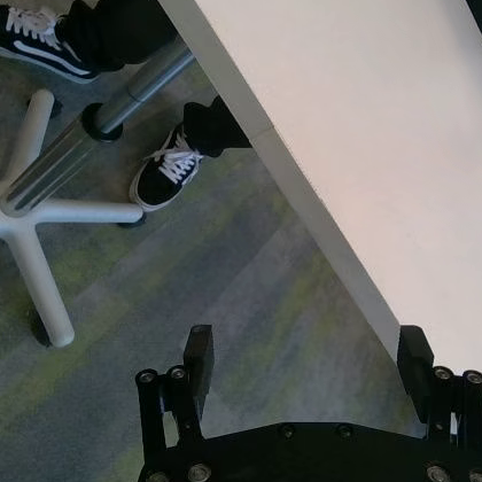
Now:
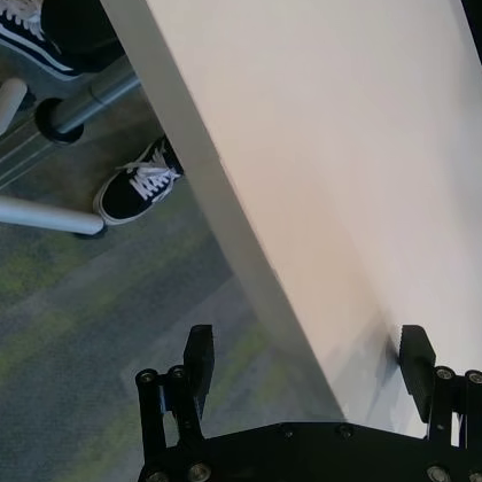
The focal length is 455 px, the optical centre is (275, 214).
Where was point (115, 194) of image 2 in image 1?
[147, 182]
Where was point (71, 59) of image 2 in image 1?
[89, 62]
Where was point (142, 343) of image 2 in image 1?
[195, 315]
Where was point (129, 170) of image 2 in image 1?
[156, 158]
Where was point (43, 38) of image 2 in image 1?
[59, 48]
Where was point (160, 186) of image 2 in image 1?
[187, 169]
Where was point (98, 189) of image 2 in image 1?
[131, 180]
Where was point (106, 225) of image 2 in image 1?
[144, 212]
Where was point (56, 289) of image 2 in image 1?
[111, 276]
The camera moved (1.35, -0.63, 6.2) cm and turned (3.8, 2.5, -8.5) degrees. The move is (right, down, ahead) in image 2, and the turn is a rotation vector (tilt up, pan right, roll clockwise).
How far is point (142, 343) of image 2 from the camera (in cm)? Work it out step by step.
Same point in image 1: (195, 315)
Lens distortion: small
Corrected for the turn = (195, 315) rotated by (-3.8, -2.5, 8.5) degrees = (156, 333)
Parallax in x = 156 - 142 = 14 px
Pixels from centre = 156 - 275 = -119 px
Depth = (focal length · move right - pixels from centre · move ahead) / parallax = (455 · 1.35 - (-119) · 6.2) / 14 = (614.25 - (-737.8)) / 14 = 1352.05 / 14 = 96.6 cm
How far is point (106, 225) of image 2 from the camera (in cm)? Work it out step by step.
Same point in image 1: (144, 212)
Lens distortion: small
Corrected for the turn = (144, 212) rotated by (-3.8, -2.5, 8.5) degrees = (122, 221)
Parallax in x = 122 - 106 = 16 px
Pixels from centre = 122 - 275 = -153 px
Depth = (focal length · move right - pixels from centre · move ahead) / parallax = (455 · 1.35 - (-153) · 6.2) / 16 = (614.25 - (-948.6)) / 16 = 1562.85 / 16 = 97.7 cm
